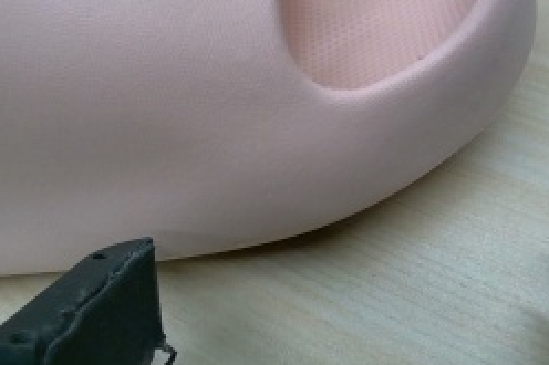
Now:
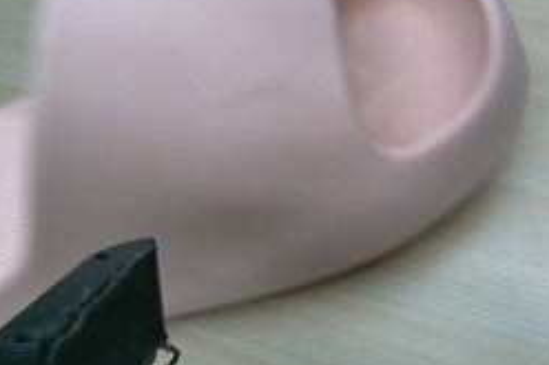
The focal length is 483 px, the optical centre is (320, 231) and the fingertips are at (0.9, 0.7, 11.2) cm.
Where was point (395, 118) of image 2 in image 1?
[351, 57]
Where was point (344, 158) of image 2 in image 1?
[262, 90]
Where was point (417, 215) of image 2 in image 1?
[358, 186]
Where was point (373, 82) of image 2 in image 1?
[335, 15]
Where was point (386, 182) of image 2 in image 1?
[319, 132]
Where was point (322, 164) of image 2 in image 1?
[230, 95]
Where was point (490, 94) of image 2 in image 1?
[476, 35]
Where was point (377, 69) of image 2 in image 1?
out of view
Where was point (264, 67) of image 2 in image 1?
out of view
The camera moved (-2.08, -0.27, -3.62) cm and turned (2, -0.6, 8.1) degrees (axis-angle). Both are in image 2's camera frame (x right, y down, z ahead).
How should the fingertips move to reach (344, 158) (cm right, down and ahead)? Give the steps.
Same point in image 1: (262, 90)
Lens distortion: small
Corrected for the turn = (262, 90) rotated by (-2, 0.6, -8.1) degrees = (250, 117)
Disparity in x = 250 − 344 = -94 px
Pixels from centre = 250 − 320 = -70 px
Depth = (focal length × move right − pixels from centre × move ahead) ÷ disparity = (483 × (-2.08) − (-70) × (-3.62)) ÷ (-94) = (-1004.64 − 253.4) ÷ (-94) = -1258.04 ÷ (-94) = 13.4 cm
Right of the camera = (x − centre x) × depth ÷ focal length = (344 − 320) × 13.4 ÷ 483 = 0.7 cm
Down from the camera = (y − centre y) × depth ÷ focal length = (158 − 231) × 13.4 ÷ 483 = -2.0 cm
From the fingertips = (right, down, depth) − fingertips = (0.7, -2.0, 13.4) − (0.9, 0.7, 11.2) = (-0.2, -2.7, 2.2) cm
Would the fingertips close on that exact spot? no
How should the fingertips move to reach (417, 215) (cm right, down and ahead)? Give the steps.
Same point in image 1: (358, 186)
Lens distortion: small
Corrected for the turn = (358, 186) rotated by (-2, 0.6, -8.1) degrees = (357, 198)
Disparity in x = 357 − 417 = -60 px
Pixels from centre = 357 − 320 = 37 px
Depth = (focal length × move right − pixels from centre × move ahead) ÷ disparity = (483 × (-2.08) − 37 × (-3.62)) ÷ (-60) = (-1004.64 − (-133.94)) ÷ (-60) = -870.7 ÷ (-60) = 14.5 cm
Right of the camera = (x − centre x) × depth ÷ focal length = (417 − 320) × 14.5 ÷ 483 = 2.9 cm
Down from the camera = (y − centre y) × depth ÷ focal length = (215 − 231) × 14.5 ÷ 483 = -0.5 cm
From the fingertips = (right, down, depth) − fingertips = (2.9, -0.5, 14.5) − (0.9, 0.7, 11.2) = (2.0, -1.2, 3.3) cm
Would the fingertips close on that exact spot? no
